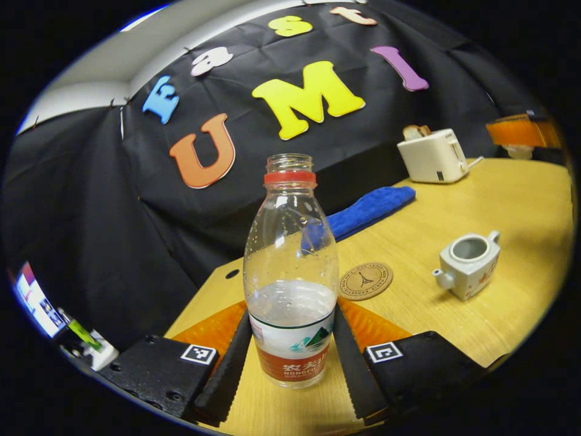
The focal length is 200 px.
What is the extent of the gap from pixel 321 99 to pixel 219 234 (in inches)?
26.79

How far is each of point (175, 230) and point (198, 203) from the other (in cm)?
18.8

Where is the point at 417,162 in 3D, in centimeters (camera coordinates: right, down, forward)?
(39.3, -19.8, 48.0)

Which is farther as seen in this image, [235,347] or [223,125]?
[223,125]

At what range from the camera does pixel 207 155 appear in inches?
25.32

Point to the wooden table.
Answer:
[514,200]

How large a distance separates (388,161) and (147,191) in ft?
3.16

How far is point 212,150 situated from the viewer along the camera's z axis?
0.64m

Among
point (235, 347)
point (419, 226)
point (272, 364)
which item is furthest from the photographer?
point (419, 226)

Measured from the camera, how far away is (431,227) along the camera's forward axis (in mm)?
298

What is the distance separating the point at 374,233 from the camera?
15.87 inches

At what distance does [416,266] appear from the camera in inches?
9.27

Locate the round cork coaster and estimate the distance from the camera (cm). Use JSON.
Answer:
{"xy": [365, 280], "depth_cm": 26.6}

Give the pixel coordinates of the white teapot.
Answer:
(468, 263)

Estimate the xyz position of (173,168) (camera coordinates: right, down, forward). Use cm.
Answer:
(-47.8, -23.3, 65.9)

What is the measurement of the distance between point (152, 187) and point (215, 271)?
1.590ft

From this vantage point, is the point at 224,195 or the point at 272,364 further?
the point at 224,195

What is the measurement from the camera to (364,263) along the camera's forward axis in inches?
12.49

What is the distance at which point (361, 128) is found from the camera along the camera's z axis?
1.838 feet

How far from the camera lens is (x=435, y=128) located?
51.0cm
